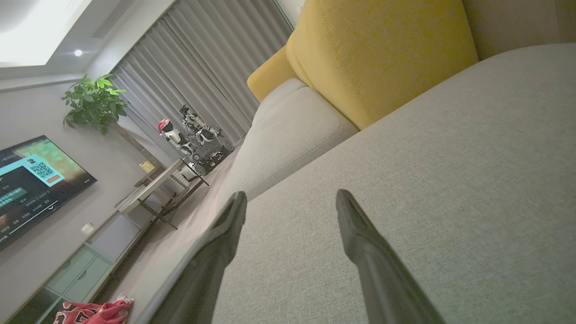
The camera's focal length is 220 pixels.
How long would a straight line from the surface at (444,106) to the plant @ (92,98) be in m?
3.85 metres
Please tell me the depth of the plant @ (92,98) as seen from the camera. In m, please.
2.80 metres
how far is the surface at (299,101) from the surface at (62,212) in real life
In m, please.
2.72 metres
Distance between the surface at (430,20) and the surface at (218,36) please
In m, please.
3.61 metres
